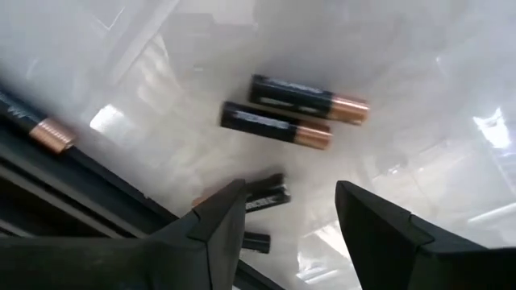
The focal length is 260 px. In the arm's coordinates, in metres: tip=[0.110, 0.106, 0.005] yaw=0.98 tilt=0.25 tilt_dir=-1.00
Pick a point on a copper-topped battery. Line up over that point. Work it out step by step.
Copper-topped battery: pixel (278, 93)
Going straight down, the gripper lands at: (285, 169)
Error right in the picture ≈ -0.004 m
Error up in the picture ≈ 0.042 m
Picture right, in the arm's axes = (cos(yaw), sin(yaw)) = (cos(0.98), sin(0.98)) = (0.557, 0.830)
Picture up, in the arm's axes = (-sin(yaw), cos(yaw)) = (-0.830, 0.557)
Move = error right · picture right + error up · picture up = -0.004 · (0.557, 0.830) + 0.042 · (-0.830, 0.557) = (-0.037, 0.020) m
New position = tip + move = (0.110, 0.106) + (-0.037, 0.020) = (0.073, 0.126) m
Distance to move = √((-0.037)² + 0.020²) = 0.042 m
Lined up before the move (within 0.02 m)? 0.042 ≥ 0.02, so no
